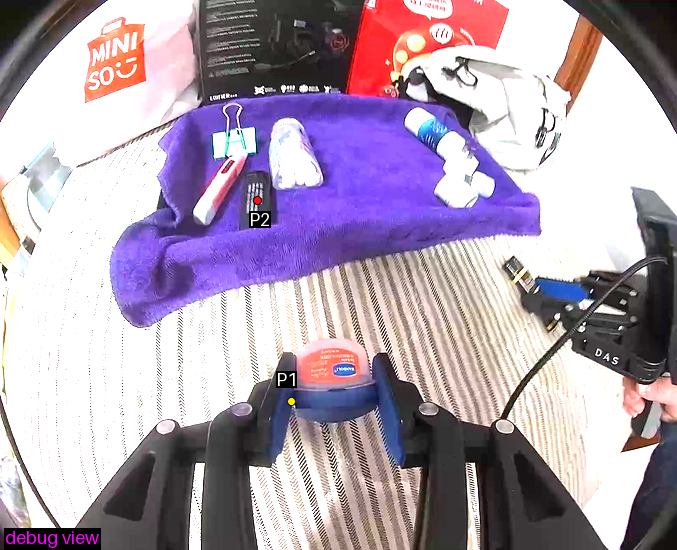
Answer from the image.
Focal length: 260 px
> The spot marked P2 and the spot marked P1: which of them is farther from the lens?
spot marked P2
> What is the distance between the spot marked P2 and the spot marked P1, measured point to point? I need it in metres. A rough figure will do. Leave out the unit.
0.14
